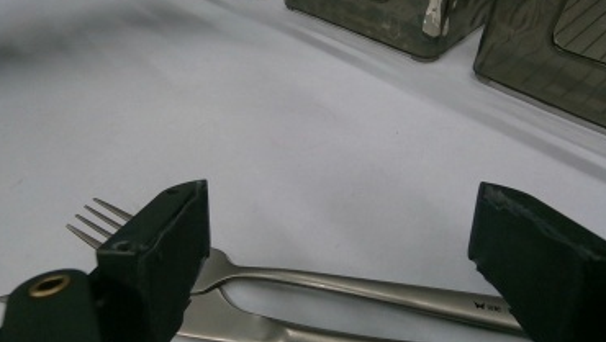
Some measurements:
**Distance of the knife located at (285, 337) relative to the steel fork located at (351, 283)? Measure in inches.**
I get 1.2 in.

**Distance of the surface at (467, 292) relative to the surface at (587, 87)? Measure in inches.**
I get 4.6 in.

**Distance of the surface at (375, 46) relative to the surface at (349, 215)? Measure in inches.**
I get 5.6 in.

